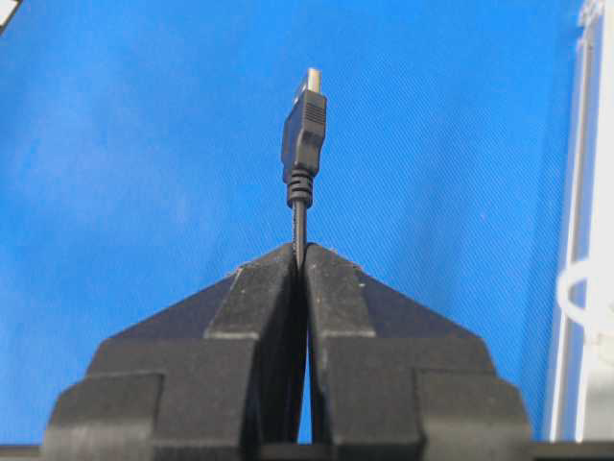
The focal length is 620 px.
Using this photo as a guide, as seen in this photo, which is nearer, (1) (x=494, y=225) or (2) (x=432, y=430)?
(2) (x=432, y=430)

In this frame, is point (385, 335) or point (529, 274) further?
point (529, 274)

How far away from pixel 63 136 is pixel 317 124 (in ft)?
0.488

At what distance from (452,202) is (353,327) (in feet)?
0.513

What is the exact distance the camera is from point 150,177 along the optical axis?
0.809ft

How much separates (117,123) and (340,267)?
163mm

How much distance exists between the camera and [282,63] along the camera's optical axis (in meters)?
0.273

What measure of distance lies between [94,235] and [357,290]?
0.498ft

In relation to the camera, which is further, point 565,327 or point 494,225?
point 494,225

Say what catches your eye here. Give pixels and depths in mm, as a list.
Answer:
- plug (304, 124): 145 mm

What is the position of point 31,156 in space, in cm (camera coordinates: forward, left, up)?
(25.1, 11.0, 3.4)

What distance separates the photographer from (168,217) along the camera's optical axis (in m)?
0.239

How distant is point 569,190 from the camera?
0.238 metres

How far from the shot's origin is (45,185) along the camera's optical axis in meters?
0.245

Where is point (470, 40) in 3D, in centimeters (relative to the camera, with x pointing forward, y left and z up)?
(28.0, -7.5, 8.9)

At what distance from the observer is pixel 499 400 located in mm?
77

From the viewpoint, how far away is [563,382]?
201 mm

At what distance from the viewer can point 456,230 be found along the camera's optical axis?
23.8 cm
